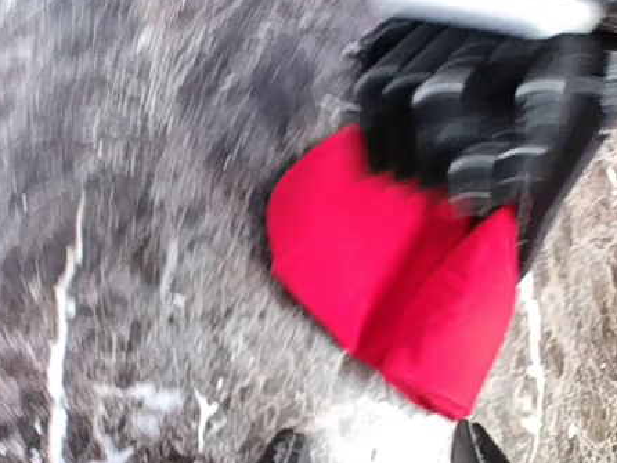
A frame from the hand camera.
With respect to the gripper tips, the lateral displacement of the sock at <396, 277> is 0.006 m right.
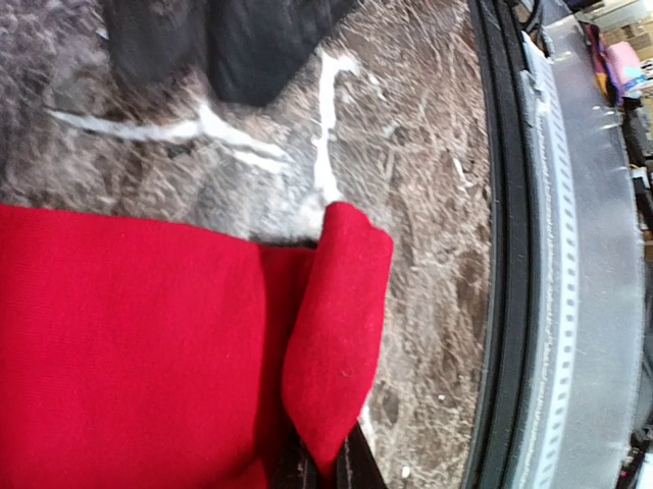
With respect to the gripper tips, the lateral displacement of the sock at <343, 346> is 0.004 m right.
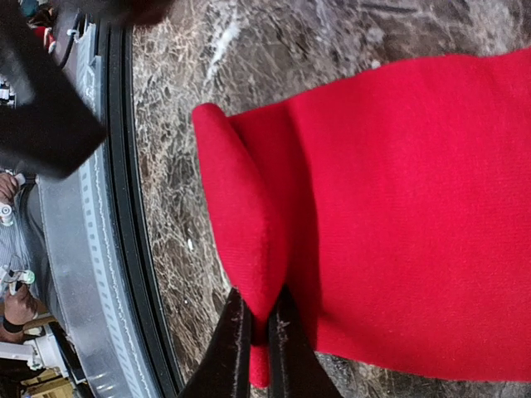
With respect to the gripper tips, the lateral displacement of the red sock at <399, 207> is 0.031 m right.
